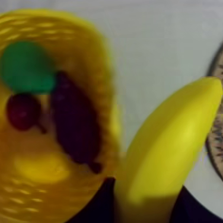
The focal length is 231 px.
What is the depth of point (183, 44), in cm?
32.0
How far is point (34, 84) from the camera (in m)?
0.250
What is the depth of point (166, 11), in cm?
31.1
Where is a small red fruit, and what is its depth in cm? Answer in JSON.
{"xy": [22, 110], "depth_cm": 26.5}
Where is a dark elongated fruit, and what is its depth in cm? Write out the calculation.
Pixel: (74, 121)
Endpoints: (63, 72), (86, 163)
Span in pixels = √((86 - 63)² + (163 - 72)²) = 94 px
Physical span ≈ 11.3 cm
Distance = focal length × physical span / span in pixels = 231 × 11.3 / 94 = 27.8 cm
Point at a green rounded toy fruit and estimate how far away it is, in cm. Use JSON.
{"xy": [26, 66], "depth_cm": 24.1}
